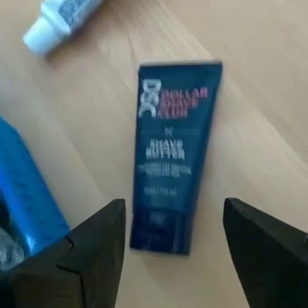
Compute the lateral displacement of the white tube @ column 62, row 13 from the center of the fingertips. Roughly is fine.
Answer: left 6cm
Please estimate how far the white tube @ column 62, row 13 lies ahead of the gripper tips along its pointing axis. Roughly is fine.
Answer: ~9cm
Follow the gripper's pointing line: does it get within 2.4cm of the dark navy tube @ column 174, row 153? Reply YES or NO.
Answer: YES
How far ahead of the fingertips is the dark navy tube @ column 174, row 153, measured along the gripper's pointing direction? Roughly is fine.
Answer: ~3cm
